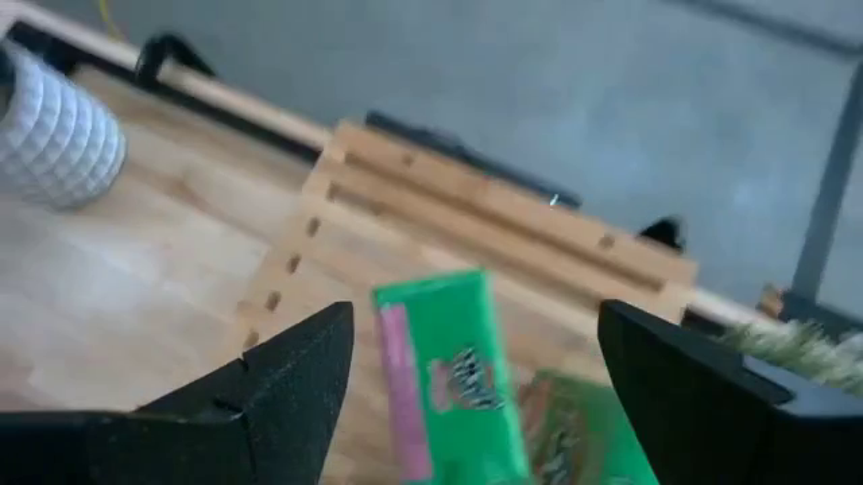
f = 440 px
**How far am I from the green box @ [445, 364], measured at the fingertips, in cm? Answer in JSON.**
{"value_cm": 4.1}

